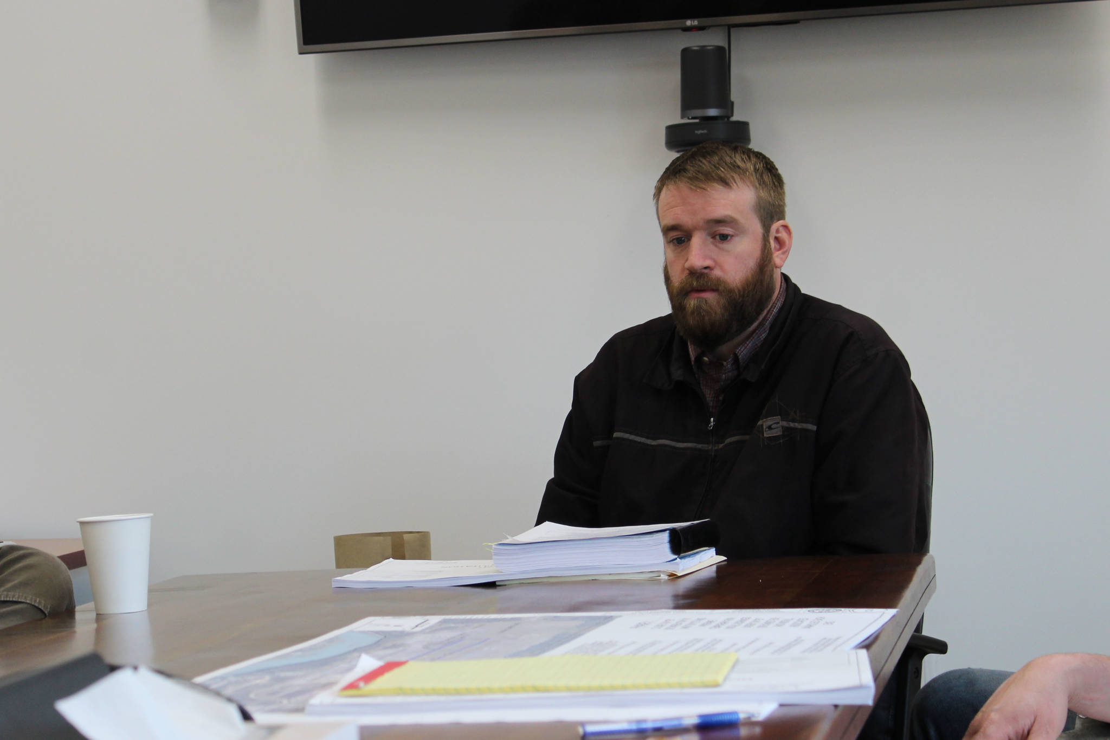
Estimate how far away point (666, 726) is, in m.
1.857
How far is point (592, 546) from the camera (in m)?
2.927
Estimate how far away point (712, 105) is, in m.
3.886
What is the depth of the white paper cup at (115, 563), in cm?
286.6
